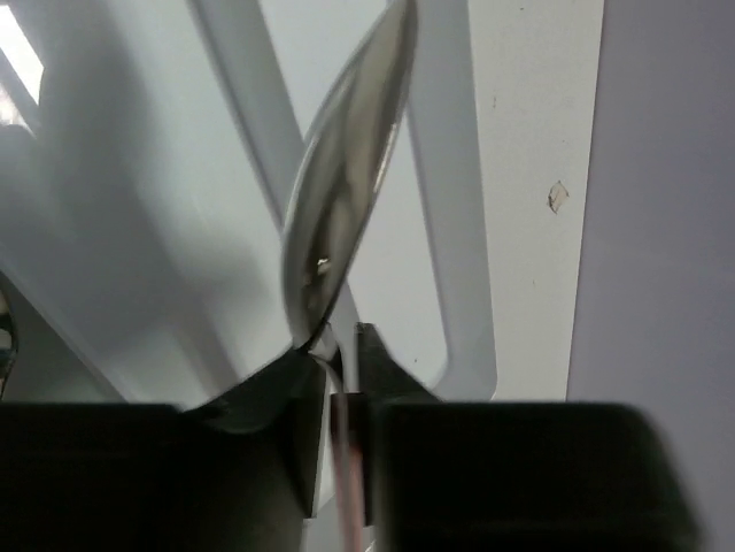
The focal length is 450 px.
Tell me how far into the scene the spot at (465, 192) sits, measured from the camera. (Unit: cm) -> The spot at (465, 192) sits about 20.8 cm away.
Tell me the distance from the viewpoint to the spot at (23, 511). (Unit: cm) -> Around 3.0 cm.
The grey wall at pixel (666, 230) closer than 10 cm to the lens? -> no
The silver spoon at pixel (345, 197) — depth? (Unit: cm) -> It's 10.6 cm away.
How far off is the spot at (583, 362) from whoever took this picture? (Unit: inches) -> I'd estimate 19.0 in.
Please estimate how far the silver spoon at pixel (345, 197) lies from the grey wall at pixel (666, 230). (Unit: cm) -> Approximately 34.2 cm.
